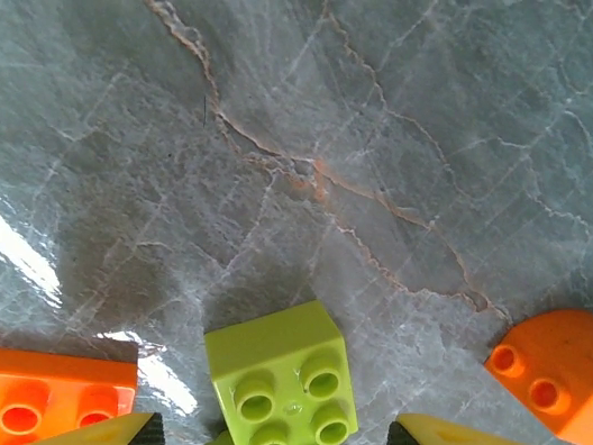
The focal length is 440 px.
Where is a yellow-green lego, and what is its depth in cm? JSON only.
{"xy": [279, 364], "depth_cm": 10.1}
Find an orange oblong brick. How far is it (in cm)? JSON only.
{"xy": [565, 362], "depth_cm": 12.2}
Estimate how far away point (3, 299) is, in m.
0.099
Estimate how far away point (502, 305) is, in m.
0.134
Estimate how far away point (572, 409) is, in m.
0.115
